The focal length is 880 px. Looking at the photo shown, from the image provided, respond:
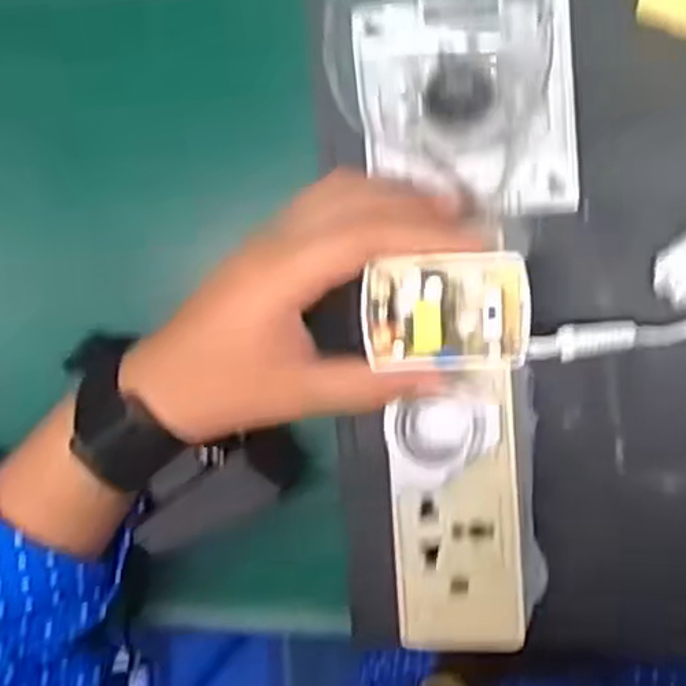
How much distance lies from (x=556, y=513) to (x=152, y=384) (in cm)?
17.4

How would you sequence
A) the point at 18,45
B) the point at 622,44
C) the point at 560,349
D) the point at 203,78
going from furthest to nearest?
1. the point at 203,78
2. the point at 18,45
3. the point at 622,44
4. the point at 560,349

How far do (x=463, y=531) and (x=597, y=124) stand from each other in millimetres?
175

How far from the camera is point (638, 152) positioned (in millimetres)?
347

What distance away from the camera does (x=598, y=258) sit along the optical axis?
1.168ft

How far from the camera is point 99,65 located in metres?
0.53

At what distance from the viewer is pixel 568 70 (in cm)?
35.0

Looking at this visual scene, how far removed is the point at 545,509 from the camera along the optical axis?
37.4cm

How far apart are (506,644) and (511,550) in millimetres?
38

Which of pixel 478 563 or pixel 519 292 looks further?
pixel 478 563

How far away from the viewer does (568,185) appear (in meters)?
0.35

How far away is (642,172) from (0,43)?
0.33 metres

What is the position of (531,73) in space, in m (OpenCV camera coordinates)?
(0.077, -0.110, 0.352)

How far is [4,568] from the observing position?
0.38 m

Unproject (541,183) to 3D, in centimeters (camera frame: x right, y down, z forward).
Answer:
(8.2, -6.6, 35.7)

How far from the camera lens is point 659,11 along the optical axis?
334mm

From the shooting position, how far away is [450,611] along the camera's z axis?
14.17 inches

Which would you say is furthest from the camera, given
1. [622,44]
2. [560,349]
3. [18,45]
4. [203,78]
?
[203,78]

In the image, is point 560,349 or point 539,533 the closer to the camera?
point 560,349

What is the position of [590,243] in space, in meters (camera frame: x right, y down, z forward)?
(0.103, -0.041, 0.356)

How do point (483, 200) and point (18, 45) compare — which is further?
point (18, 45)

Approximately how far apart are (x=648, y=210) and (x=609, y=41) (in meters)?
0.07

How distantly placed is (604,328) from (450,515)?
0.10 metres
